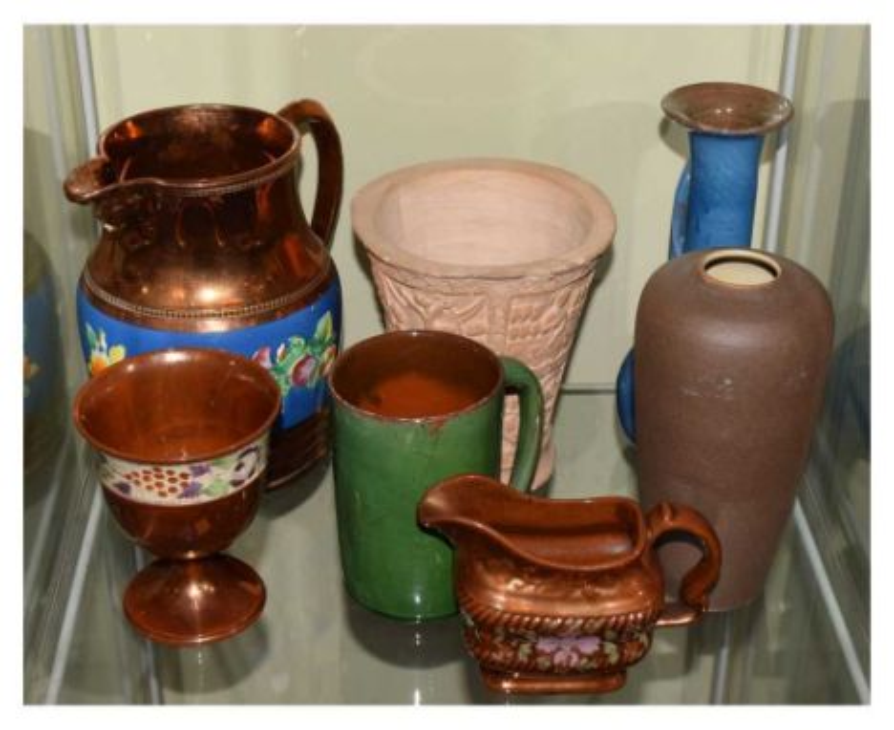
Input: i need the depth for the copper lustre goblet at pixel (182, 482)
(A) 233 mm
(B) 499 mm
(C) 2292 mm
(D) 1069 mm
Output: (D)
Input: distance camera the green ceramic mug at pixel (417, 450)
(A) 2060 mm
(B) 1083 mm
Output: (B)
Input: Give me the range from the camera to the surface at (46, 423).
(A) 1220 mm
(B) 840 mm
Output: (A)
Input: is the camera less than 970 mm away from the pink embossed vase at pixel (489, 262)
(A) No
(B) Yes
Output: (A)
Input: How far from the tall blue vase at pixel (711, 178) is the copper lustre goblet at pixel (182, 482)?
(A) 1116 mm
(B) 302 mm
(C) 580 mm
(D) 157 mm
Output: (B)
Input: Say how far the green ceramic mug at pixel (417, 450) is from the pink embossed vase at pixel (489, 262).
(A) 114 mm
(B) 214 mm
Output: (B)
